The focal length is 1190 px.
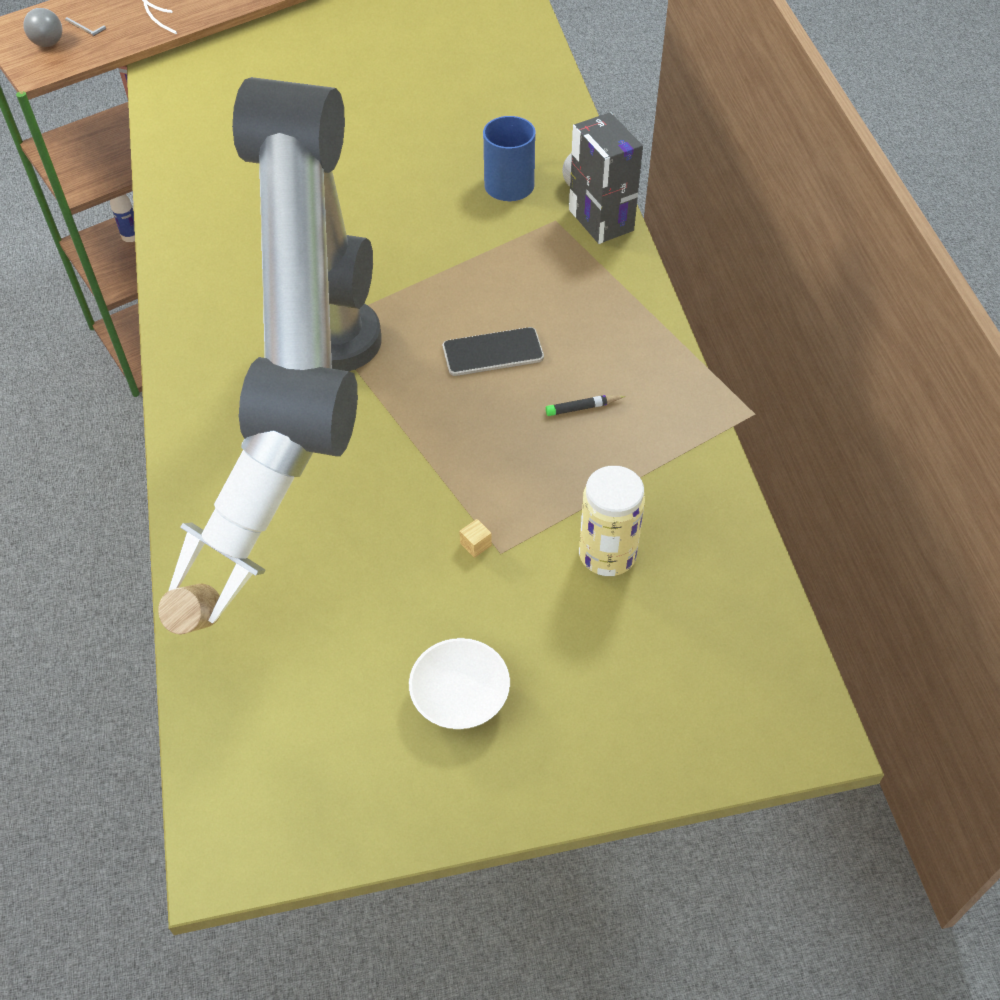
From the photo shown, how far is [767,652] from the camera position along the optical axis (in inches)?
57.68

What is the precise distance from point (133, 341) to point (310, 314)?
5.382 feet

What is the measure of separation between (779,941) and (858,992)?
14.4 centimetres

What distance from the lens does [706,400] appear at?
1708mm

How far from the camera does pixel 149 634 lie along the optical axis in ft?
7.793

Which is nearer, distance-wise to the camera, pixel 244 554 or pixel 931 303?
pixel 244 554

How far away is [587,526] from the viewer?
1468 millimetres

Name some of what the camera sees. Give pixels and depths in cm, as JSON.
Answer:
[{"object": "block", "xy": [475, 538], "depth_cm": 153.4}, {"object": "mug", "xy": [509, 163], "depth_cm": 191.0}]

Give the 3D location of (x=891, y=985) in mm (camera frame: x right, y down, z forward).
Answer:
(647, 802, 1967)

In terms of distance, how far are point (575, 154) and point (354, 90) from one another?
0.527m

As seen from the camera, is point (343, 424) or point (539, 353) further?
point (539, 353)

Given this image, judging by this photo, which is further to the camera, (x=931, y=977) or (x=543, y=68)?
(x=543, y=68)

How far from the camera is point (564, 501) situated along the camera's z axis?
63.13 inches

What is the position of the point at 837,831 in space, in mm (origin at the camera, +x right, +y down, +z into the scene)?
(602, 591, 2123)

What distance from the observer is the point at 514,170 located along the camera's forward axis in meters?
1.922

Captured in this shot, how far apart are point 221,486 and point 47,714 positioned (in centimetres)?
91.5

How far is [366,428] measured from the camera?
5.524 feet

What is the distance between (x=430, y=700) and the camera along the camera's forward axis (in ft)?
4.666
